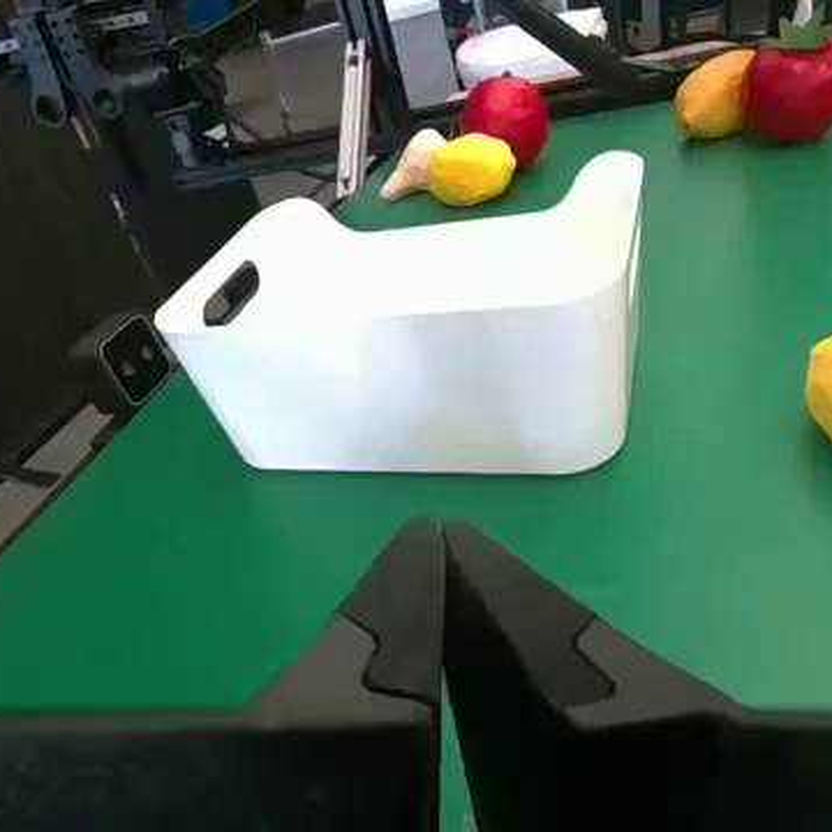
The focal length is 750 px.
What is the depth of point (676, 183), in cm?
48.7
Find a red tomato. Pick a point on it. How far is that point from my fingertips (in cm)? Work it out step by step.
Where the fingertips would meet: pixel (449, 547), depth ≈ 10.9 cm
Red tomato: pixel (800, 82), depth ≈ 45.5 cm
Forward = object depth − fingertip depth = 45.5 − 10.9 = 34.6 cm
Right of the fingertips ≈ 24.9 cm
Down from the fingertips ≈ -22.5 cm
Total distance = √(forward² + right² + down²) = √(34.6² + 24.9² + (-22.5)²) = 48.2 cm
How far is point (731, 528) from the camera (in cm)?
24.9
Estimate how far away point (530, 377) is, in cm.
26.1
